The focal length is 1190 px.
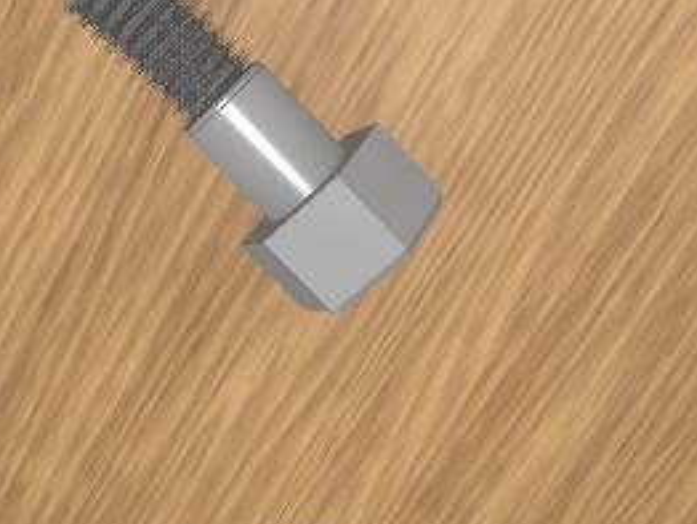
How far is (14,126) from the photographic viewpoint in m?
0.239

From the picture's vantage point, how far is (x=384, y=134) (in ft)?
0.716

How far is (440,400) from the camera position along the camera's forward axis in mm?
254

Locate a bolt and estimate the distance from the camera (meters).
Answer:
(267,142), 0.211 meters

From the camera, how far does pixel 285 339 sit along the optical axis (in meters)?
0.251

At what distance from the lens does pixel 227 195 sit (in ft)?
0.792
